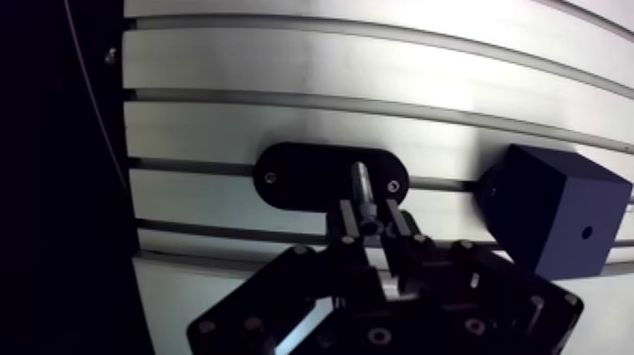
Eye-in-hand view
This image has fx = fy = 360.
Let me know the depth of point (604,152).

23.5 centimetres

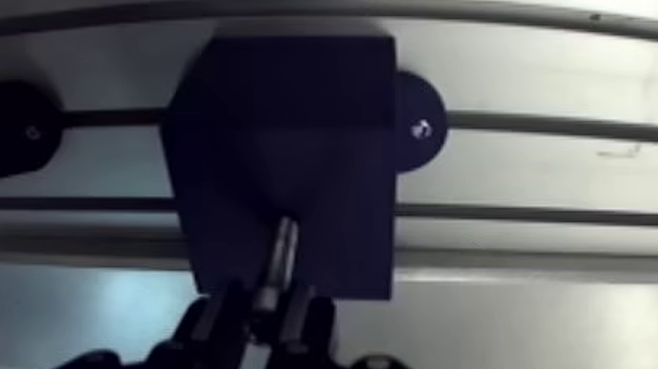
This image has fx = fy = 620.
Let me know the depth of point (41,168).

27.6 centimetres

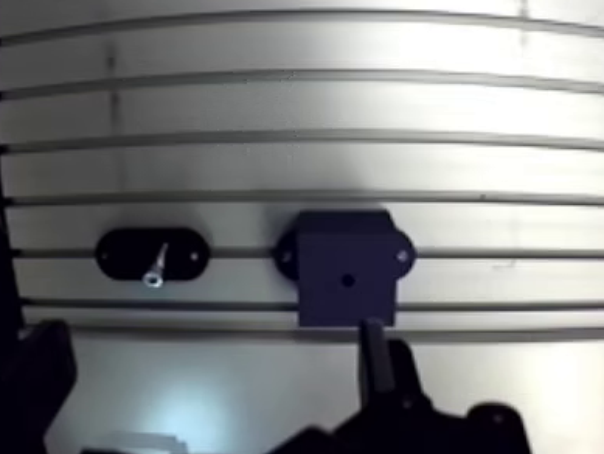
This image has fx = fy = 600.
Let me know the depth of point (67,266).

52.8 centimetres

